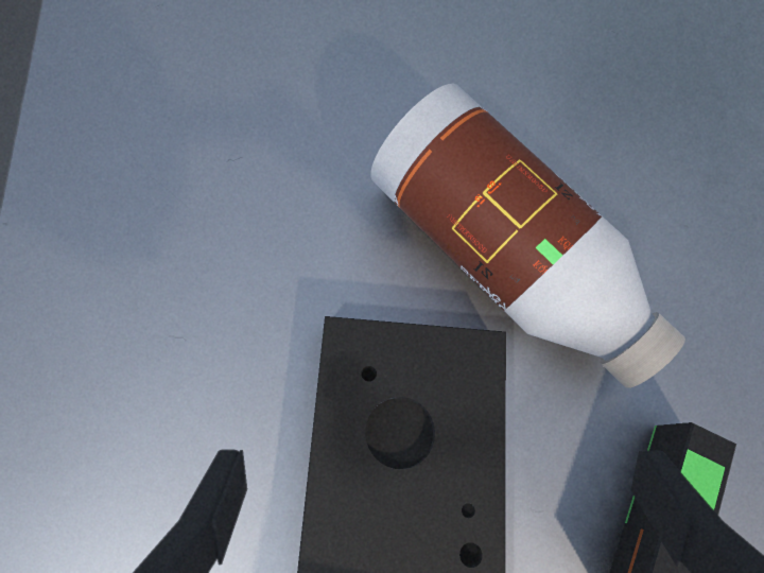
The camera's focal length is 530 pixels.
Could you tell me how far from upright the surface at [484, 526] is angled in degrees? 90
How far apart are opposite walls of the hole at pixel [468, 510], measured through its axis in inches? 0.2
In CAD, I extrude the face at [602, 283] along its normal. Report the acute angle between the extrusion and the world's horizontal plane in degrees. 60
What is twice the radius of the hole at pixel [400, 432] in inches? 1.1
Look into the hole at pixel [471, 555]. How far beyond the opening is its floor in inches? 0.3
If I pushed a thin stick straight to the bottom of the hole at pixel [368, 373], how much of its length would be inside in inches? 0.4
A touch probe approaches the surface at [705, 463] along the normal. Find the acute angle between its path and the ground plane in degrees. 90
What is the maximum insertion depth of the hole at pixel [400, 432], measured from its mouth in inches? 0.2
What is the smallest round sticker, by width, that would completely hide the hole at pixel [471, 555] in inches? 0.3
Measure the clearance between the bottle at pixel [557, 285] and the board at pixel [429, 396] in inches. 0.2
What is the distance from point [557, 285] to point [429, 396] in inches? 2.6
